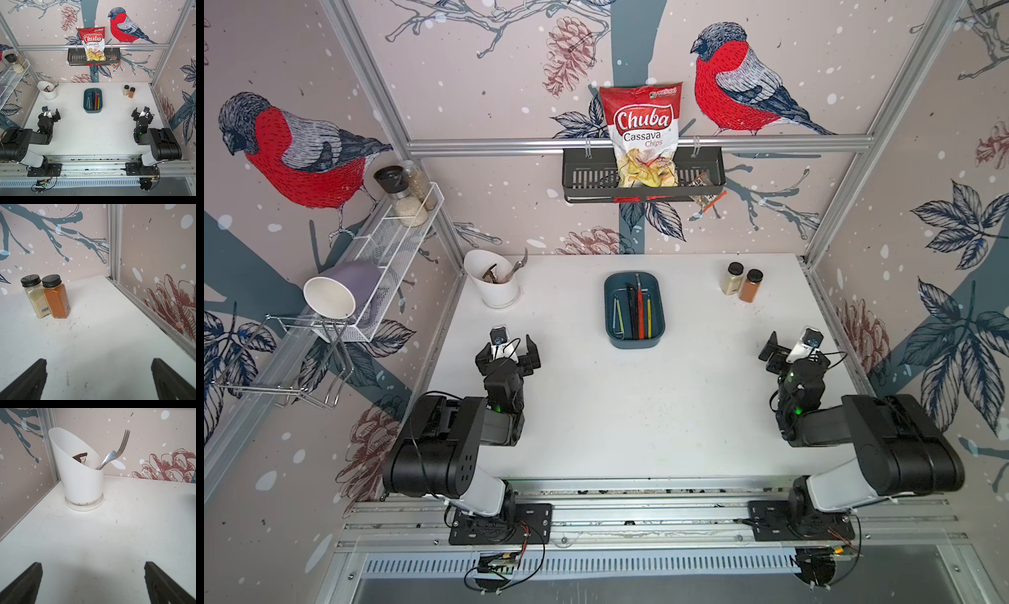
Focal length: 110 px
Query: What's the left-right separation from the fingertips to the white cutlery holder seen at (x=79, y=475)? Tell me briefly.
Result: 2.9 centimeters to the left, roughly.
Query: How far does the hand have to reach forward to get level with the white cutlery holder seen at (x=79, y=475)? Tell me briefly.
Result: Still 17.0 centimeters.
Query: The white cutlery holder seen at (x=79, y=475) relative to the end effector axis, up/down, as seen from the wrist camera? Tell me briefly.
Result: Roughly 3.3 centimeters up.
